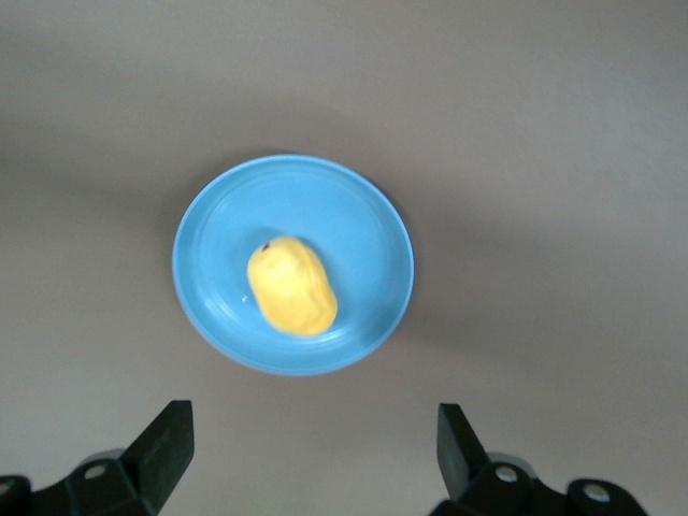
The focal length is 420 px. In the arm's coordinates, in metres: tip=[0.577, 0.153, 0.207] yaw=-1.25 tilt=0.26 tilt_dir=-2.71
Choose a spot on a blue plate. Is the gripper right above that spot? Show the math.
Blue plate: at (306, 198)
Spot straight below the gripper: (323, 244)
Error right in the image ≈ -0.013 m
Error up in the image ≈ 0.040 m
Image right, in the arm's axes = (cos(yaw), sin(yaw)) = (cos(-1.25), sin(-1.25)) = (0.315, -0.949)
Image up, in the arm's axes = (-sin(yaw), cos(yaw)) = (0.949, 0.315)
Move = error right × image right + error up × image up = -0.013 × (0.315, -0.949) + 0.040 × (0.949, 0.315) = (0.034, 0.025) m
Goal = tip + move = (0.577, 0.153) + (0.034, 0.025) = (0.611, 0.178) m
Distance to move = √(0.034² + 0.025²) = 0.042 m
Lined up (within 0.02 m)? 0.042 ≥ 0.02, so no
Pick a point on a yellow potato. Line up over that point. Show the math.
Yellow potato: at (285, 271)
Spot straight below the gripper: (323, 244)
Error right in the image ≈ -0.028 m
Error up in the image ≈ -0.006 m
Image right, in the arm's axes = (cos(yaw), sin(yaw)) = (cos(-1.25), sin(-1.25)) = (0.315, -0.949)
Image up, in the arm's axes = (-sin(yaw), cos(yaw)) = (0.949, 0.315)
Move = error right × image right + error up × image up = -0.028 × (0.315, -0.949) + (-0.006) × (0.949, 0.315) = (-0.015, 0.025) m
Goal = tip + move = (0.577, 0.153) + (-0.015, 0.025) = (0.562, 0.178) m
Distance to move = √((-0.015)² + 0.025²) = 0.029 m
Lined up already (within 0.02 m)? 0.029 ≥ 0.02, so no
